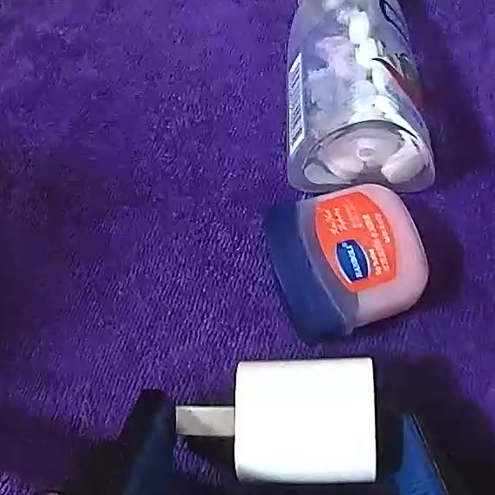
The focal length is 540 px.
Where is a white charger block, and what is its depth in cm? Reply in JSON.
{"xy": [307, 416], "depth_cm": 10.1}
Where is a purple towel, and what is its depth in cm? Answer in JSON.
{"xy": [55, 247], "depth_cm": 15.1}
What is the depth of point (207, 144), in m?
0.158
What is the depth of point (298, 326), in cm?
12.9
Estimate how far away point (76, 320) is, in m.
0.142
